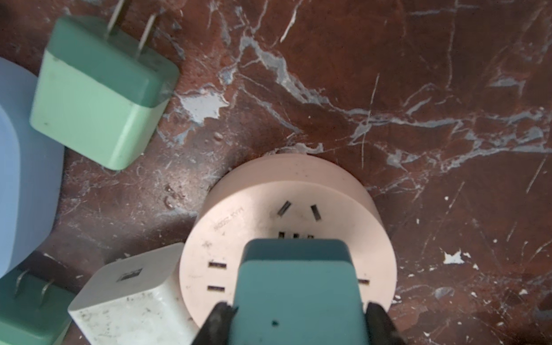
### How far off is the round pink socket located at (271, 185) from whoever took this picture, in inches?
4.9 inches

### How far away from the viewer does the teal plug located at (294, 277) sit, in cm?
10.2 centimetres

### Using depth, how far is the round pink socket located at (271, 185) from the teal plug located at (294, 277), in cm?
3.7 centimetres

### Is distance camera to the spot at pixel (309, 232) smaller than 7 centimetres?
no

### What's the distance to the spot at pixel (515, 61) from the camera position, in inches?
5.0 inches

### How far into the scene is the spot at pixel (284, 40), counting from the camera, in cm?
12.9 centimetres

